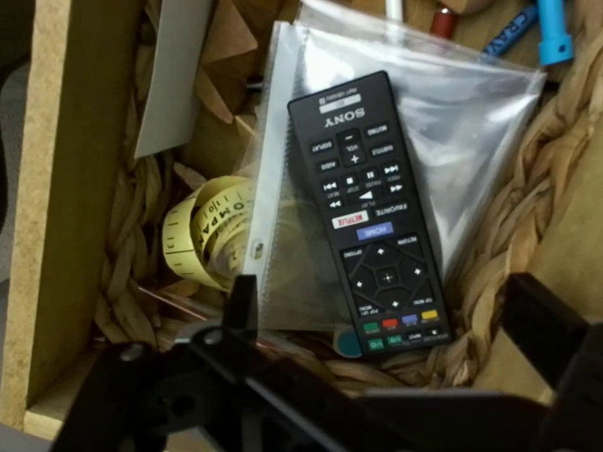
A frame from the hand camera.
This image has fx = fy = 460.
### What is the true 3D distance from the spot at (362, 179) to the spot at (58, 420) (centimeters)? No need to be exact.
15

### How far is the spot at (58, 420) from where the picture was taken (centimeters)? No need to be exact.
17

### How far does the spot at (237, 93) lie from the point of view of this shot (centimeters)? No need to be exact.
23

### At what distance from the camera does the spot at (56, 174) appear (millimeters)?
147

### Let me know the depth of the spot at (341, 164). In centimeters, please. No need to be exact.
20

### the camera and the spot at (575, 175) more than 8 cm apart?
Yes.

